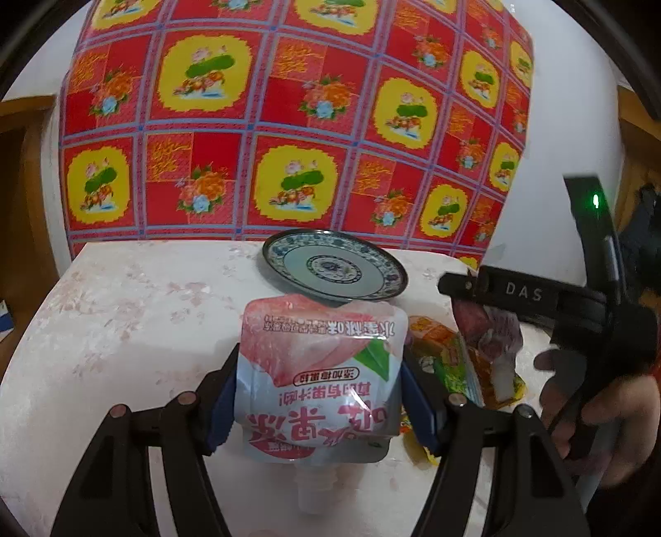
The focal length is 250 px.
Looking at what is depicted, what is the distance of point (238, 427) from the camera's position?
0.408ft

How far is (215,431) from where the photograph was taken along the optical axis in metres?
0.07

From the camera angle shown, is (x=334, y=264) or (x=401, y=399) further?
(x=334, y=264)

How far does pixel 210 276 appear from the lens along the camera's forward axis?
246 mm

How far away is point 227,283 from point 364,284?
15.1 centimetres

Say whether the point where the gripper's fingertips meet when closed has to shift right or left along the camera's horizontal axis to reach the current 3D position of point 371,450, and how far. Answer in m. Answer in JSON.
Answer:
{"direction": "right", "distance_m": 0.023}

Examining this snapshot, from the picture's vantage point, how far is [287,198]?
0.34 metres

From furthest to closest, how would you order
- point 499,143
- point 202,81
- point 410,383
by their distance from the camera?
point 499,143 > point 202,81 > point 410,383

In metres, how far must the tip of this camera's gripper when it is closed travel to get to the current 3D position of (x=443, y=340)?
0.12

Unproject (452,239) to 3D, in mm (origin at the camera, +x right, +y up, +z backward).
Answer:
(284, 89, -486)

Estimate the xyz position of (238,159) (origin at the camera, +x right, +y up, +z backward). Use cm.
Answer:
(-10.5, 15.7, -28.8)

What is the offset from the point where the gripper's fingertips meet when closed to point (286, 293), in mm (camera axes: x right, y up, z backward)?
(-34, 22, -118)

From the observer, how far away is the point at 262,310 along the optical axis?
4.20 inches

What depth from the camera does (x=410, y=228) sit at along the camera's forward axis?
0.43 meters

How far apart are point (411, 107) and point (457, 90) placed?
0.11 metres

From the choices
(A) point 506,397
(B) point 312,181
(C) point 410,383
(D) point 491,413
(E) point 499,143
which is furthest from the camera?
(E) point 499,143

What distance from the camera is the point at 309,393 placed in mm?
93

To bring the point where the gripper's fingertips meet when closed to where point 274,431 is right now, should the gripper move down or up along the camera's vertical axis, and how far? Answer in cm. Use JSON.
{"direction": "down", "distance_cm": 2.6}

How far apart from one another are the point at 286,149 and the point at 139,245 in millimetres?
231

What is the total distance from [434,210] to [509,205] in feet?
0.91

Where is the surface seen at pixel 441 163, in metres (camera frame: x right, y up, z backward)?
(0.211, 0.206, -0.373)

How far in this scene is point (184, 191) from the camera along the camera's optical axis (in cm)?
28.5

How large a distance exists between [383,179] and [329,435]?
0.37 m

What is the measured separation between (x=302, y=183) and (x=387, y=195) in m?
0.14

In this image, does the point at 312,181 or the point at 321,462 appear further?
the point at 312,181

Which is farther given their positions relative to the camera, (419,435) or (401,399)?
(401,399)

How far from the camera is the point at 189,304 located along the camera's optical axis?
8.04 inches
